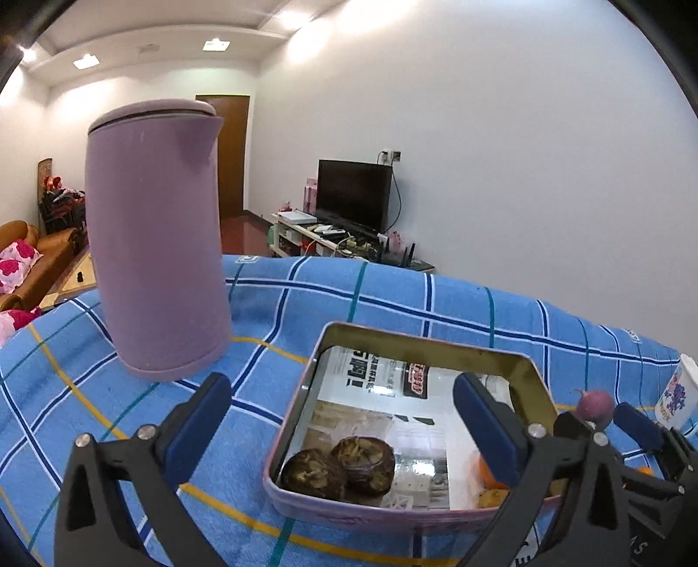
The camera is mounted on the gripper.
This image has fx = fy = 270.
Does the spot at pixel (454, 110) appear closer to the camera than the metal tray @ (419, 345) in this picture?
no
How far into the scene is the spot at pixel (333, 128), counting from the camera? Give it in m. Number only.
1.979
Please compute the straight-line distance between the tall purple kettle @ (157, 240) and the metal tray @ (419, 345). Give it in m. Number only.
0.228
